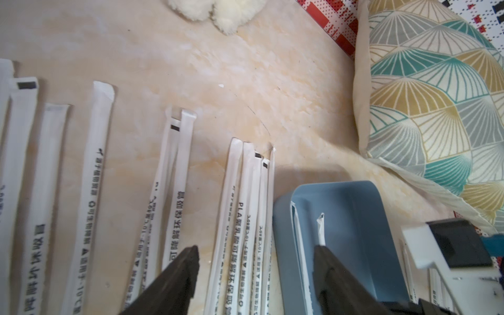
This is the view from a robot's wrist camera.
Prompt: The gripper needs to line up with the pillow at (x=429, y=79); what side-to-side move does that take? Round it.
Response: 24 centimetres right

Prompt: In this picture, the white plush toy at (x=233, y=12) is left of the gripper or right?
Response: left

Prompt: Where along the depth axis is the pillow at (x=429, y=79), counting from the camera? Round it.
Response: 25 centimetres

Prompt: Tell me how much farther the gripper must advance to line up with the white plush toy at (x=233, y=12). Round it.
Response: 22 centimetres

